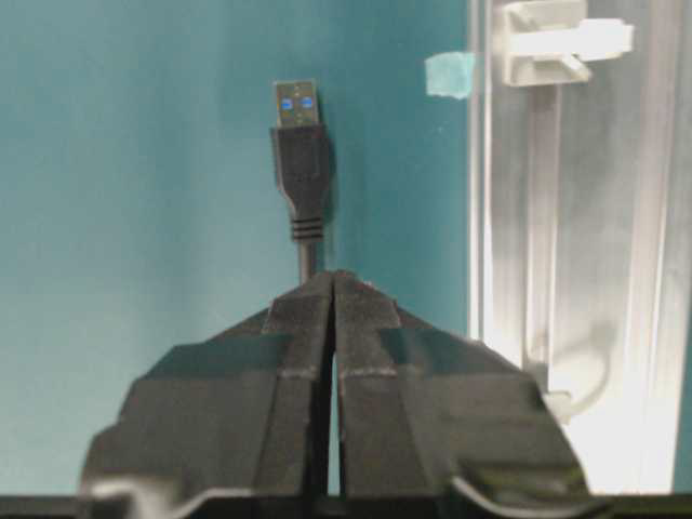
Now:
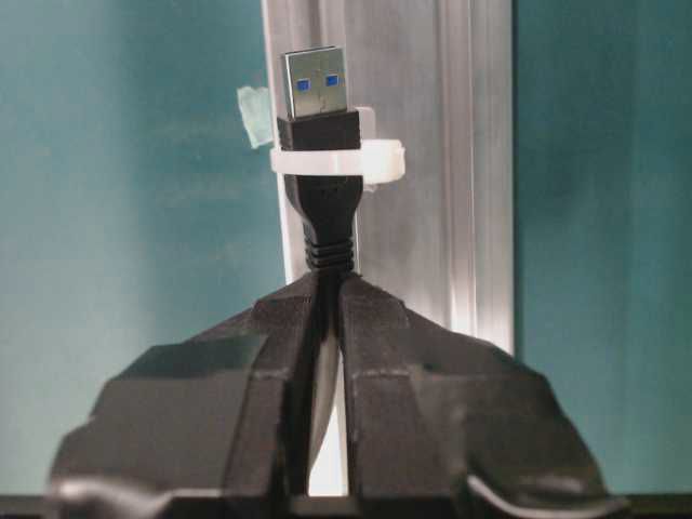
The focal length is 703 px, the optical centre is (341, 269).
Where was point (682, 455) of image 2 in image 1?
out of view
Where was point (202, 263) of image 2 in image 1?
hidden
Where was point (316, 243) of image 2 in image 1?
moved
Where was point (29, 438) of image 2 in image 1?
out of view
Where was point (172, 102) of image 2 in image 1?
hidden
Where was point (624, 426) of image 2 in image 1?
out of view
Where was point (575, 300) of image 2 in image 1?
out of view
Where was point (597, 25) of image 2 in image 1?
out of view
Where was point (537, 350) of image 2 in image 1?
out of view
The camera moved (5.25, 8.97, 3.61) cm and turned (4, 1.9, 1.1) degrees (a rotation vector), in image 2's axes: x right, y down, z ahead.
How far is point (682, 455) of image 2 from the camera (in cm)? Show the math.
Match in image 1: out of view, so can't triangulate
Depth ≈ 22.9 cm
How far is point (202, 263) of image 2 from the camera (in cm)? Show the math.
Match in image 1: hidden, so can't triangulate
Depth ≈ 20.6 cm
